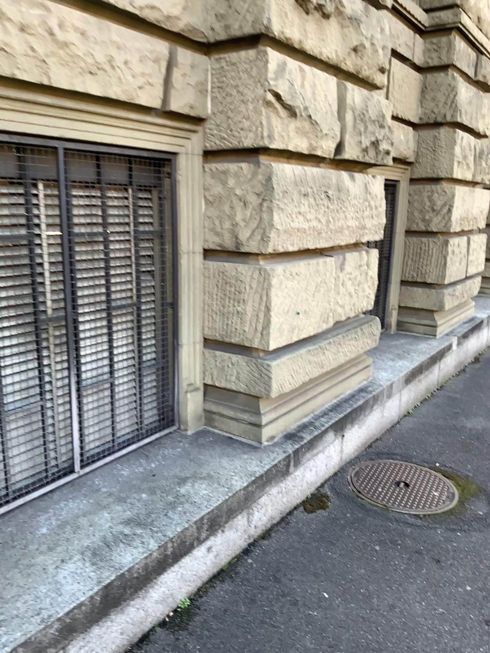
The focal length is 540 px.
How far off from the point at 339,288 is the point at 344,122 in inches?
40.2

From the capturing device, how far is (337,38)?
3.16 metres

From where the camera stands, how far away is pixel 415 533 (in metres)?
2.78

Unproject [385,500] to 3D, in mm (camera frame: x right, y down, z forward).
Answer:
(801, 1023, 3064)

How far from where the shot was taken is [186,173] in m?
2.79

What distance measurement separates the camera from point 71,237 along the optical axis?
250cm

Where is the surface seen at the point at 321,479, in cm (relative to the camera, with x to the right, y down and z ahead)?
(47, 97, 326)

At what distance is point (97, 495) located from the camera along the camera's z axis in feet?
7.86

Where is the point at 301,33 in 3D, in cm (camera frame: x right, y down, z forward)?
(30, -151, 286)

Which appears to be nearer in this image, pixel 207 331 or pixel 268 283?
pixel 268 283

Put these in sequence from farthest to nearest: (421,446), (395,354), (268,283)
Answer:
(395,354) > (421,446) > (268,283)

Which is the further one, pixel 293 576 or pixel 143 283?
pixel 143 283

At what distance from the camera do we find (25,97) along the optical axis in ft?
6.65

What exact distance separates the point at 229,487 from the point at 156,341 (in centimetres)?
89

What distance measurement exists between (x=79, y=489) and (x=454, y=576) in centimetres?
175

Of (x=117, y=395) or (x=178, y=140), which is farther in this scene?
(x=117, y=395)

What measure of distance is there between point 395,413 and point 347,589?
6.76 feet

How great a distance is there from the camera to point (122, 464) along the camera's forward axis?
2.70m

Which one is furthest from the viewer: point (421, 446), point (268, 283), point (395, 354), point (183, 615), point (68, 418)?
point (395, 354)

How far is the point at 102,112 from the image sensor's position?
231 cm

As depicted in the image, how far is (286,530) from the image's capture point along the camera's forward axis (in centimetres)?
275

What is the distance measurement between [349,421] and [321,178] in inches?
66.1

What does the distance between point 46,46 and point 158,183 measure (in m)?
0.89
